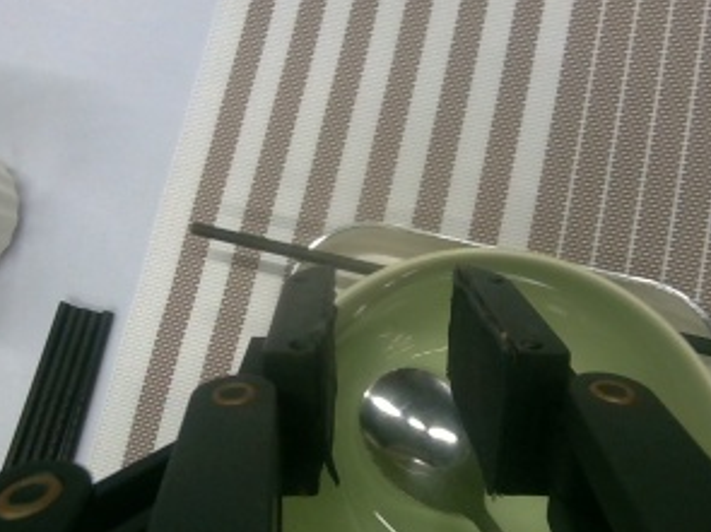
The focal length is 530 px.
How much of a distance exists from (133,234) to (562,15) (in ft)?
0.65

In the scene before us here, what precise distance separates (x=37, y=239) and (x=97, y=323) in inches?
1.92

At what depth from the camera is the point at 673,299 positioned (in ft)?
0.60

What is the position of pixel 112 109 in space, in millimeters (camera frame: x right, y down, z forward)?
(-107, -69, 229)

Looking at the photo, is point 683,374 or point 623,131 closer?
point 683,374

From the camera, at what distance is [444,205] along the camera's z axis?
208mm

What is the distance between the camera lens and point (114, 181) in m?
0.22

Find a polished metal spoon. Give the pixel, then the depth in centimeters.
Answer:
(415,429), 16.6 centimeters

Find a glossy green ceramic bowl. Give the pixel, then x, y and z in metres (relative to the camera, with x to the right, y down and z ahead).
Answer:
[618,338], at (0.071, 0.020, 0.143)

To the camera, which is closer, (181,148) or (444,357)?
(444,357)

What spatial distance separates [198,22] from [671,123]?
0.658 feet

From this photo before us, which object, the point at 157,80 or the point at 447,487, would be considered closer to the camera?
the point at 447,487

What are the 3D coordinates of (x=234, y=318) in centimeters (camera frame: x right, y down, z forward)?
(-4.8, 2.1, 20.9)

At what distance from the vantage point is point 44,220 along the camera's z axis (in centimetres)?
22.4

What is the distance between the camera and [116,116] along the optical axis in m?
0.23

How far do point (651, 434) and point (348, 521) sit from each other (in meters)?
0.13

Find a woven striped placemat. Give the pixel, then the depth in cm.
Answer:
(582, 116), 20.8 cm

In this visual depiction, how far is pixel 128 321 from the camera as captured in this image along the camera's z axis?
213 mm

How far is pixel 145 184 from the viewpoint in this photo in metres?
0.22

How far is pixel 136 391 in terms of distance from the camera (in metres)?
0.21
